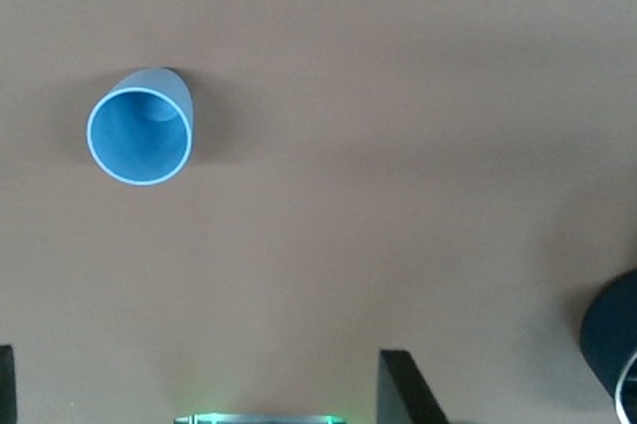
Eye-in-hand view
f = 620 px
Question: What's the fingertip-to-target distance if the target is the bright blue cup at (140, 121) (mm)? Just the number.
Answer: 392

